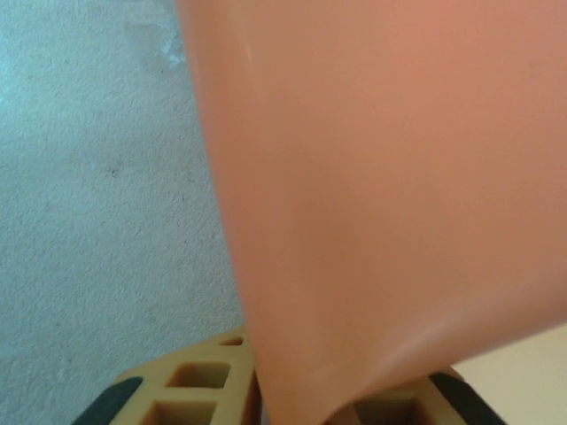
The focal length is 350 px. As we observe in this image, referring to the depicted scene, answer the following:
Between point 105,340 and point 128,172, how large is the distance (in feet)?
0.17

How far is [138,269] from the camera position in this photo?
10.6cm

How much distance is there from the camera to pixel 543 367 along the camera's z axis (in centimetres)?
11.3

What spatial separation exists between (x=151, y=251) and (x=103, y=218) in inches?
0.72

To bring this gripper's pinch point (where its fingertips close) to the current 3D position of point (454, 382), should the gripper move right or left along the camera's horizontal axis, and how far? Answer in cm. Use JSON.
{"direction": "right", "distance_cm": 3.0}

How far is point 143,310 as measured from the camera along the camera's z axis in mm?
104

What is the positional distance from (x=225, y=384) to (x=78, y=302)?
65 mm

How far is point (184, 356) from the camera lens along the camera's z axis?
7.3 cm

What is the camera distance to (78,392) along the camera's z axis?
0.10 metres

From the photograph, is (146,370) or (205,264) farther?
(205,264)

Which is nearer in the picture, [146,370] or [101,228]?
[146,370]

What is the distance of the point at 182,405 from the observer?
59 mm

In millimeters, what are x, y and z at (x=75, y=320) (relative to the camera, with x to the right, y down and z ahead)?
(-61, 33, 102)

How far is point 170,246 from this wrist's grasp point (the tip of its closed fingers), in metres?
0.04

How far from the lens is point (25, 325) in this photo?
100mm

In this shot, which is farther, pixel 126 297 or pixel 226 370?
pixel 126 297

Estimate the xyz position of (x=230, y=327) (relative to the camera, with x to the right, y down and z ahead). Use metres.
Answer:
(-0.015, 0.036, 0.106)

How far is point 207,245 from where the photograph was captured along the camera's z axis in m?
0.11

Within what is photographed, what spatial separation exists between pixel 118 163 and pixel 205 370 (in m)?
0.07

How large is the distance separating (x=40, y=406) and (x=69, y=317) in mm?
25

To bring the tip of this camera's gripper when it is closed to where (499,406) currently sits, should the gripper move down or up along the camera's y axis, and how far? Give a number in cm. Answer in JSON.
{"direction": "down", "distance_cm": 2.9}

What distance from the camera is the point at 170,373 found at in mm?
68

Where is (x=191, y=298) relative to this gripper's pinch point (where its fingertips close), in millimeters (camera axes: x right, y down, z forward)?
(-28, -7, 13)

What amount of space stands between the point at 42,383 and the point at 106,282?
1.28 inches

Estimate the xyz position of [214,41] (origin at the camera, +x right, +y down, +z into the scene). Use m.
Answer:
(-0.017, -0.043, 0.087)
